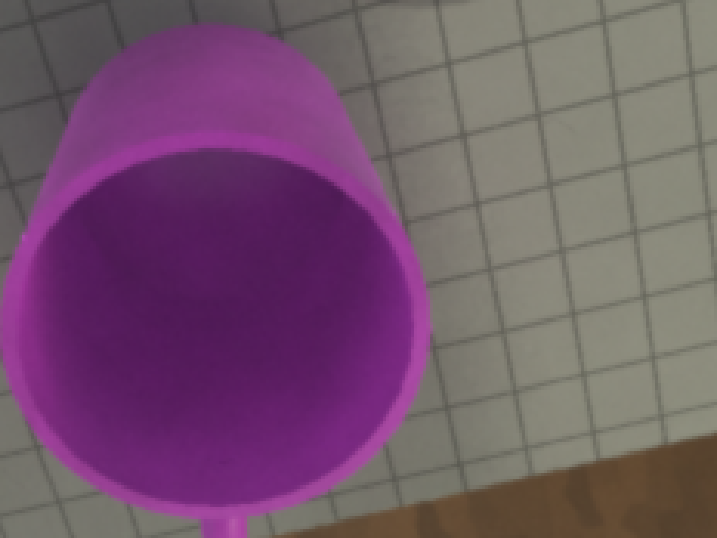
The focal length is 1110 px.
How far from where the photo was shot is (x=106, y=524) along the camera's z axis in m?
0.328

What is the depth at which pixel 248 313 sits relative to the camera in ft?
0.952

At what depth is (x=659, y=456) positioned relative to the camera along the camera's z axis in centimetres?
108.5

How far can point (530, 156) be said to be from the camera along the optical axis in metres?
0.301

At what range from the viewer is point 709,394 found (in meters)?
0.336

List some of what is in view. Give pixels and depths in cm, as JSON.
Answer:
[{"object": "mug", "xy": [214, 289], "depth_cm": 29.9}]
